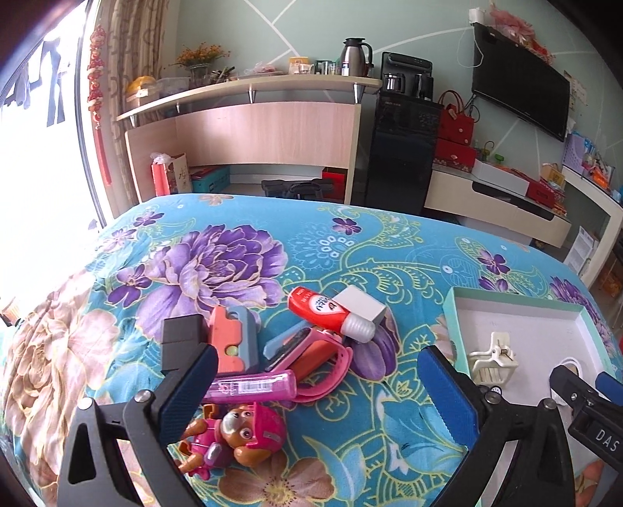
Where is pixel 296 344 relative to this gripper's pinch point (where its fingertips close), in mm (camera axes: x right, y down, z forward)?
(-13, 12, 28)

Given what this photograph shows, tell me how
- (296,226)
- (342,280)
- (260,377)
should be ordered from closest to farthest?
(260,377), (342,280), (296,226)

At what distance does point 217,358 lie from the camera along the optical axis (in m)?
0.102

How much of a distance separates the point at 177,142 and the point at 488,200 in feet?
6.610

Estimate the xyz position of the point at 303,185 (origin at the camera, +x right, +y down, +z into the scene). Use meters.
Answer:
(-0.055, -0.386, 0.986)

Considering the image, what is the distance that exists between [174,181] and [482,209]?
1.788 m

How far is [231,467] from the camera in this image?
0.116m

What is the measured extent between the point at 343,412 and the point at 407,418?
0.169ft

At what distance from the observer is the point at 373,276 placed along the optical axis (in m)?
0.273

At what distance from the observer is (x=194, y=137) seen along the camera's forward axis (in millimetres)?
1250

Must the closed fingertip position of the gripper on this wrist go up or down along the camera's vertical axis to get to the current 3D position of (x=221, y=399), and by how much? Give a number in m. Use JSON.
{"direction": "down", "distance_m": 0.054}

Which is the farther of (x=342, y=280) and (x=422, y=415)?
(x=342, y=280)

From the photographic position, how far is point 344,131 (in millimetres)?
1157

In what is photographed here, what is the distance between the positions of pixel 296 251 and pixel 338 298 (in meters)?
0.108

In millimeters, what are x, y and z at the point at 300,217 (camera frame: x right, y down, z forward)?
(-24, -90, 364)

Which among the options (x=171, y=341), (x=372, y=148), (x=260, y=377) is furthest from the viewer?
(x=372, y=148)

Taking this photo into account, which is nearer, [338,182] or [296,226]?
[296,226]

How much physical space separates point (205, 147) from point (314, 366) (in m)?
1.627

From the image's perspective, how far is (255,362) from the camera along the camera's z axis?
171 mm

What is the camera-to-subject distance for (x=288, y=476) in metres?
0.117

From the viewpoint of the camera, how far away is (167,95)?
3.018 feet

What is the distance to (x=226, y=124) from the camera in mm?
1192

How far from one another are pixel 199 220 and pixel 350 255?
25.4cm

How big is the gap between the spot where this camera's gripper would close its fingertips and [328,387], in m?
0.061

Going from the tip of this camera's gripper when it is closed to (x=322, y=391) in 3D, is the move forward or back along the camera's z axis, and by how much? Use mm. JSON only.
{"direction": "forward", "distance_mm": 33}

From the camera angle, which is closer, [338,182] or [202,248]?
[202,248]

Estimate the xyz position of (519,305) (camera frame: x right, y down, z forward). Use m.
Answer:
(0.255, 0.038, 0.218)
